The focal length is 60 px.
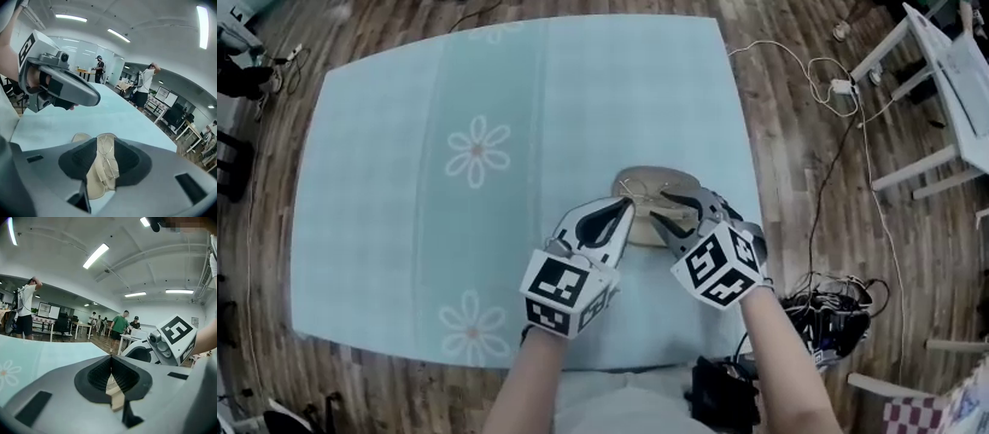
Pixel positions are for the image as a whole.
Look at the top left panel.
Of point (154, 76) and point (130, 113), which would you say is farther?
point (154, 76)

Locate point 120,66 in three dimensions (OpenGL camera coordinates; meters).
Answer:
(0.886, 2.960, -4.045)

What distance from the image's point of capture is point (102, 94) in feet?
2.044

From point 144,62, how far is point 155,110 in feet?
8.507

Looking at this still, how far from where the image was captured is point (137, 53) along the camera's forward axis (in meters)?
3.002

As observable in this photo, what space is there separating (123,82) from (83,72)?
1.834 metres

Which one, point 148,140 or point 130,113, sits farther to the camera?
point 130,113

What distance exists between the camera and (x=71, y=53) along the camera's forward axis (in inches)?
93.76

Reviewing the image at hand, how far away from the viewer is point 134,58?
10.672 ft

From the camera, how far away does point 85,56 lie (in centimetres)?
280.5

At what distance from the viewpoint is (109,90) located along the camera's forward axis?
825 mm

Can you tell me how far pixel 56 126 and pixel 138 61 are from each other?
4.513 metres

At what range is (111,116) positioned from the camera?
1.210 feet

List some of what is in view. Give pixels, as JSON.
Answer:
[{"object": "case", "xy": [96, 180]}]

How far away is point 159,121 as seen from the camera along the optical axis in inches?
87.40

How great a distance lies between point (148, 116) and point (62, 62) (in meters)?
2.864

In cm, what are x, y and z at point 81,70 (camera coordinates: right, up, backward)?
(-112.3, 156.4, -229.4)

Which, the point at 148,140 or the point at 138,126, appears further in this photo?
the point at 138,126
